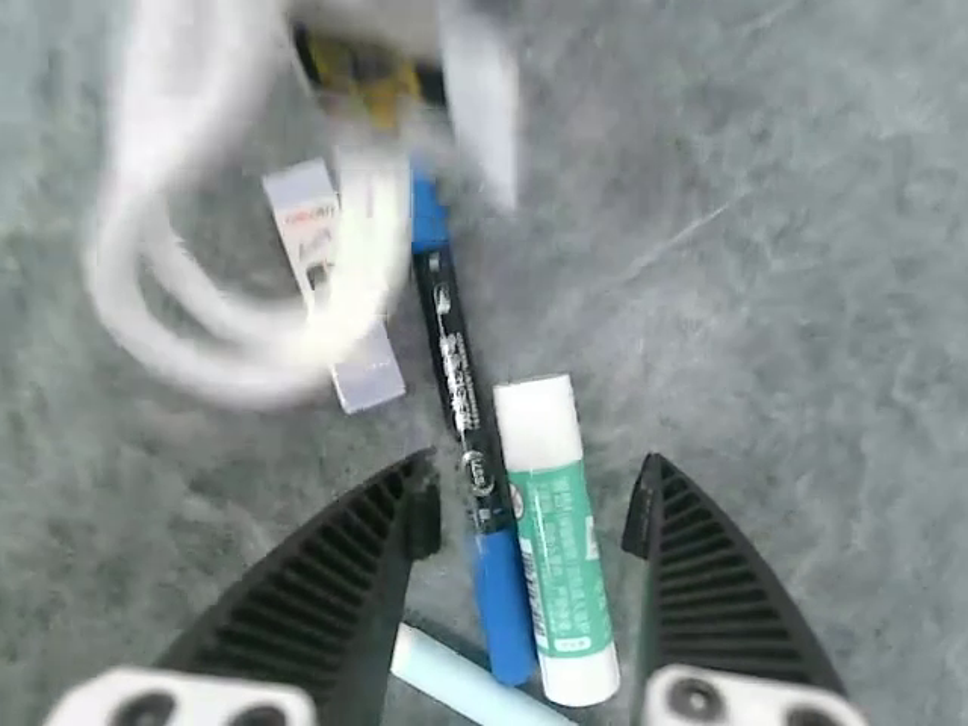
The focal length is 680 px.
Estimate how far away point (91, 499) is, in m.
0.18
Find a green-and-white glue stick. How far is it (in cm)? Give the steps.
Location: (555, 530)
Edge pixels: (520, 549), (595, 536)
Span in pixels = sqrt((595 - 520)^2 + (549 - 536)^2) = 76 px
Actual span: about 1.9 cm
Distance from the camera = focal length * actual span / span in pixels = 680 * 1.9 / 76 = 17.0 cm
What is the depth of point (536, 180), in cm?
19.3
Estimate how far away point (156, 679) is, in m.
0.07
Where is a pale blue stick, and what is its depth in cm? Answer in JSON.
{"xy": [456, 682], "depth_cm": 17.6}
